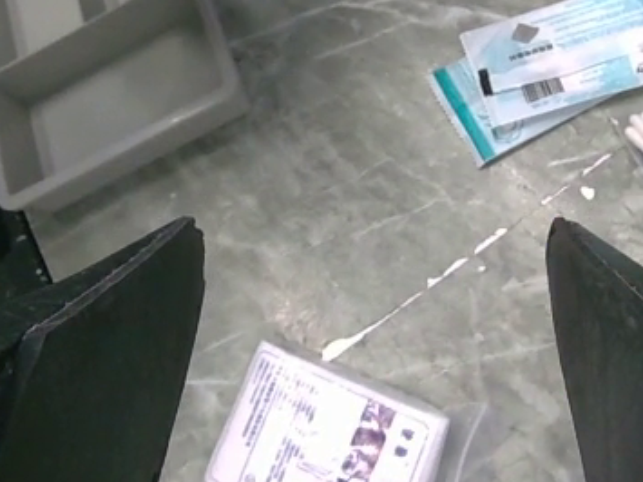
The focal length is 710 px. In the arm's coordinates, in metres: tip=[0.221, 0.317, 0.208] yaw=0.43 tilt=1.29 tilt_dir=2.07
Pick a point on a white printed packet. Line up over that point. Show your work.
White printed packet: at (323, 455)
Spot straight below the gripper: (494, 354)
Error right in the picture ≈ -0.071 m
Error up in the picture ≈ -0.041 m
Picture right, in the arm's axes = (cos(yaw), sin(yaw)) = (cos(0.43), sin(0.43)) = (0.909, 0.417)
Picture up, in the arm's axes = (-sin(yaw), cos(yaw)) = (-0.417, 0.909)
Move = error right × picture right + error up × picture up = -0.071 × (0.909, 0.417) + (-0.041) × (-0.417, 0.909) = (-0.047, -0.067) m
Target = tip + move = (0.221, 0.317) + (-0.047, -0.067) = (0.174, 0.250) m
Length of the move = √((-0.047)² + (-0.067)²) = 0.082 m
Lined up to begin with (within 0.02 m)? 0.082 ≥ 0.02, so no
